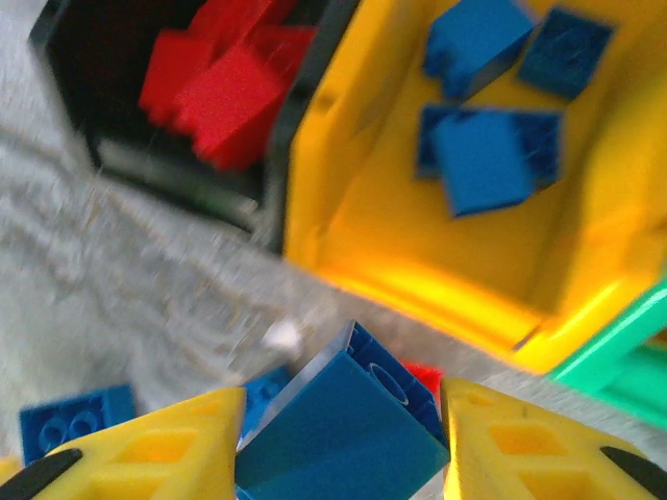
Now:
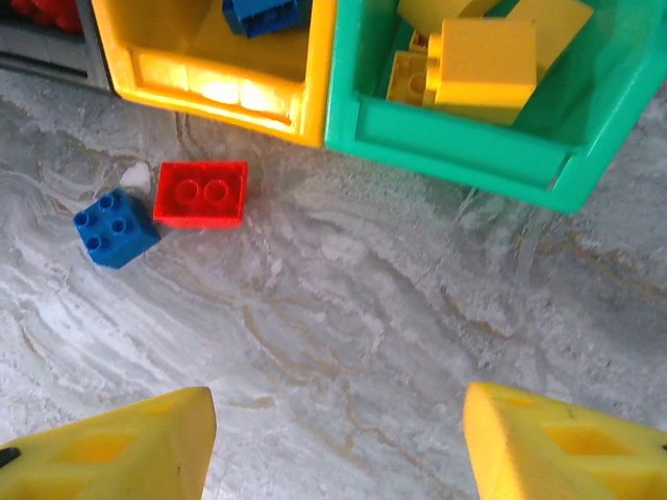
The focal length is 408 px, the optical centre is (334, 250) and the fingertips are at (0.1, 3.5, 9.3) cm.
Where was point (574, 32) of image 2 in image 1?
out of view
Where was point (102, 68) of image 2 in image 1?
[273, 229]
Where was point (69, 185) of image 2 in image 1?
[202, 332]
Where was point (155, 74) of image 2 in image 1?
[339, 257]
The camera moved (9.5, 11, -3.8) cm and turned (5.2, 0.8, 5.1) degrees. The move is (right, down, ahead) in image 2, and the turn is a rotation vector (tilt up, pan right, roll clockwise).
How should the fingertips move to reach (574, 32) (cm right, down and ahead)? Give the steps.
Same point in image 1: out of view, so can't triangulate
Estimated depth ~ 18.9 cm
Right of the camera ~ 11.3 cm
Down from the camera ~ -10.2 cm
Offset = (right, down, depth) - fingertips = (11.3, -10.2, 18.9) - (0.1, 3.5, 9.3) = (11.2, -13.7, 9.6) cm
Between the fingers? no
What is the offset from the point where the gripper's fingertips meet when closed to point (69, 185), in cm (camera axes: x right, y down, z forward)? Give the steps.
Same point in image 1: (202, 332)
Lens distortion: small
Without the rotation = (202, 332) rotated by (-5.2, -0.8, -5.1) degrees = (202, 384)
Disparity in y = 384 - 185 = 199 px
Pixels from centre = 384 - 250 = 134 px
Depth = (focal length * move down - pixels from centre * move ahead) / disparity = (408 * 11 - 134 * (-3.8)) / 199 = (4488 - (-509.2)) / 199 = 4997.2 / 199 = 25.1 cm
Right of the camera ~ -16.5 cm
Down from the camera ~ -4.0 cm
Offset = (right, down, depth) - fingertips = (-16.5, -4.0, 25.1) - (0.1, 3.5, 9.3) = (-16.6, -7.5, 15.8) cm
Between the fingers? no
